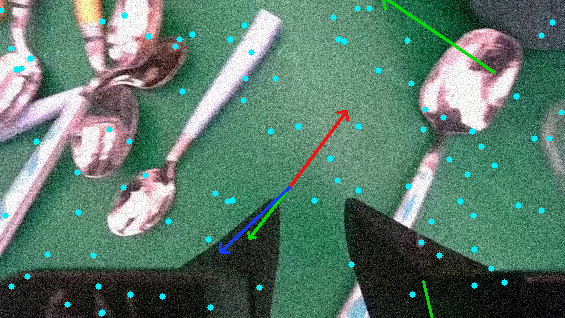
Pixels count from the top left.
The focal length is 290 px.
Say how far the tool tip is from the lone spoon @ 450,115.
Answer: 10.3 cm
